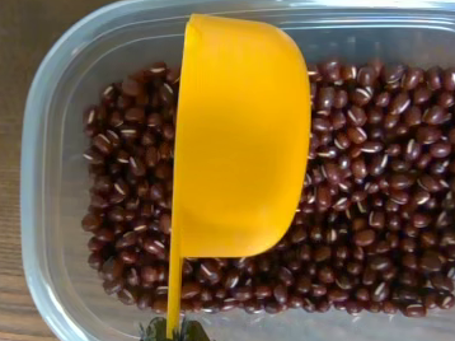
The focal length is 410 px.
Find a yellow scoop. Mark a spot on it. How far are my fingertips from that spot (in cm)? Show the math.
Where the fingertips would meet: at (179, 340), depth ≈ 9.5 cm
Yellow scoop: at (244, 98), depth ≈ 9.7 cm
Forward = object depth - fingertip depth = 9.7 - 9.5 = 0.2 cm
Right of the fingertips ≈ 1.5 cm
Down from the fingertips ≈ -5.6 cm
Total distance = √(forward² + right² + down²) = √(0.2² + 1.5² + (-5.6)²) = 5.8 cm
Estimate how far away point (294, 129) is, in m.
0.099
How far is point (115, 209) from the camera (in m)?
0.152
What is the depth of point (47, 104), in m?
0.128
